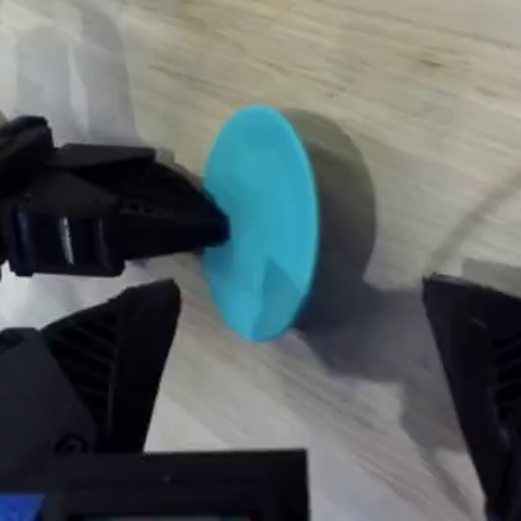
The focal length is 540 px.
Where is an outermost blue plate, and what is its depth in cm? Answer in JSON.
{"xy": [259, 184], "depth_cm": 26.6}
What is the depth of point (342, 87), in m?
0.264
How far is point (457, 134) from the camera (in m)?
0.237
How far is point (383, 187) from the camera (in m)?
0.257
